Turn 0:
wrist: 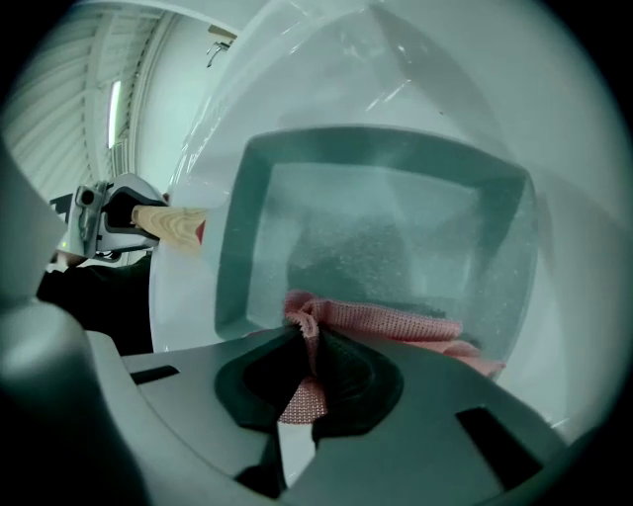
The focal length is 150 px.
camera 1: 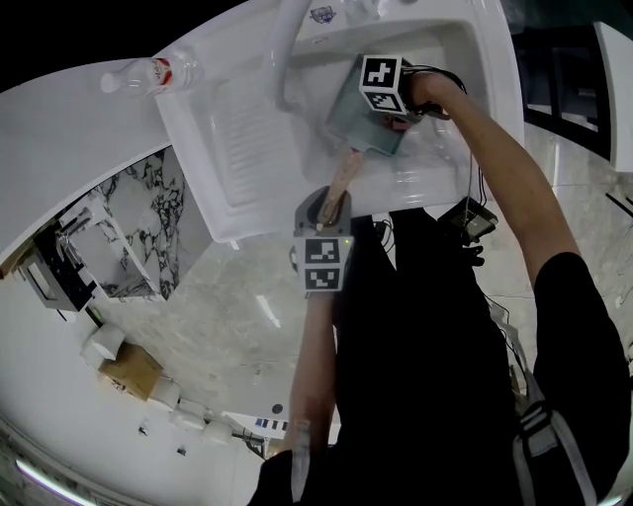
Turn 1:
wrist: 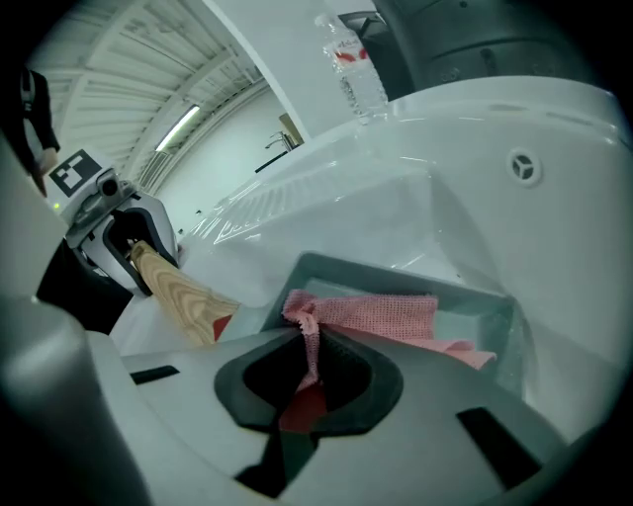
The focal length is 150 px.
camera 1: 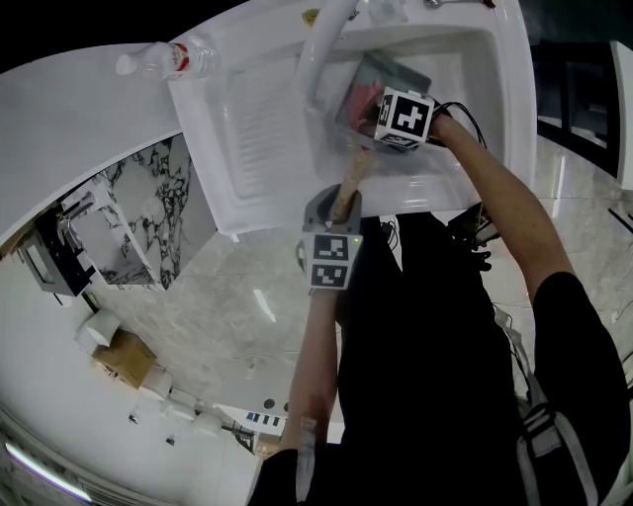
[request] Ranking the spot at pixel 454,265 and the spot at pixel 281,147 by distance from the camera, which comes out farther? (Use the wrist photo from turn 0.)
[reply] spot at pixel 281,147
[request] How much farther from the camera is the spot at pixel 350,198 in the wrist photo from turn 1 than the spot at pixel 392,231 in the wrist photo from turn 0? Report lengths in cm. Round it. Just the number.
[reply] 5
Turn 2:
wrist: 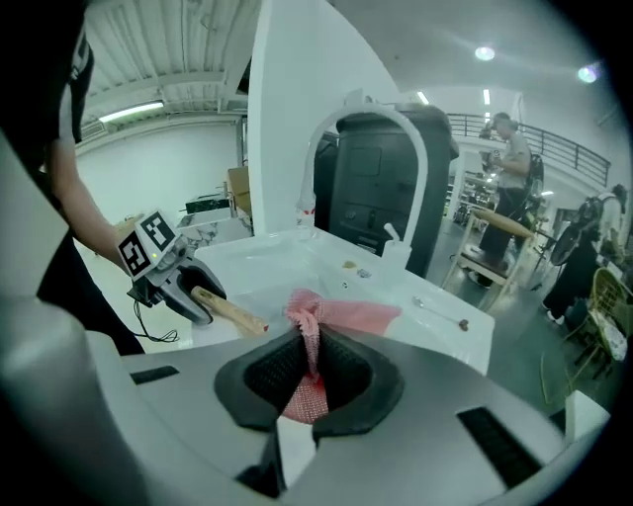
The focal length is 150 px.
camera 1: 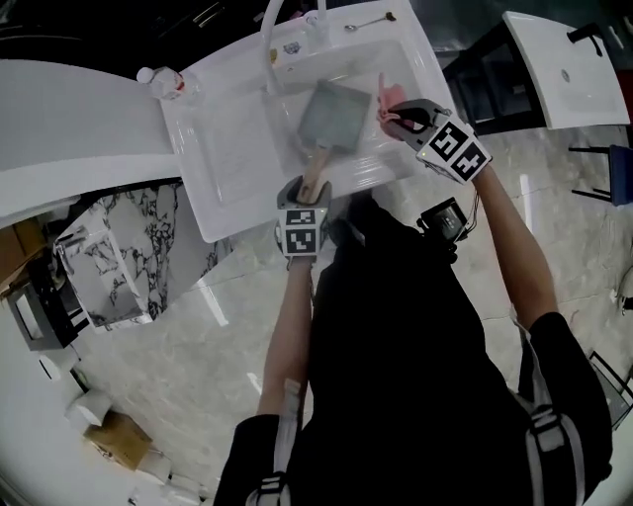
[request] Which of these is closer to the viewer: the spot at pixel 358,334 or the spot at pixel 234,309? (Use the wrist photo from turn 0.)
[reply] spot at pixel 358,334
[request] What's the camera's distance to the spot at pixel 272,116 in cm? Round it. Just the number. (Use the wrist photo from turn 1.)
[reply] 250
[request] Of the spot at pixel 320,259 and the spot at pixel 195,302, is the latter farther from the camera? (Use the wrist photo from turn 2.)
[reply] no
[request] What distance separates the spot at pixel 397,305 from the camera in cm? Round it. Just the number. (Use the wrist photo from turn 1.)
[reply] 11
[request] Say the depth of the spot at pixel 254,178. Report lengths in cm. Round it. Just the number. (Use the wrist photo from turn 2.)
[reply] 59
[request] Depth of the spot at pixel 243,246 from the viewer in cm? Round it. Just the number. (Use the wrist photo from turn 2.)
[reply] 52
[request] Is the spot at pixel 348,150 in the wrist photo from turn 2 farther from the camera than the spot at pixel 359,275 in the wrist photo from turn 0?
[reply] yes
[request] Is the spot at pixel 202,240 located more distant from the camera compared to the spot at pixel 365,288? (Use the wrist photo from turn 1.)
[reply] yes
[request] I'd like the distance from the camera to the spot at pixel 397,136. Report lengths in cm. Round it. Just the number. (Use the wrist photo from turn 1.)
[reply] 15
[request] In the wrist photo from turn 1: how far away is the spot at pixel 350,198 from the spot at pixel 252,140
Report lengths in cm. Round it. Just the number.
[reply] 363
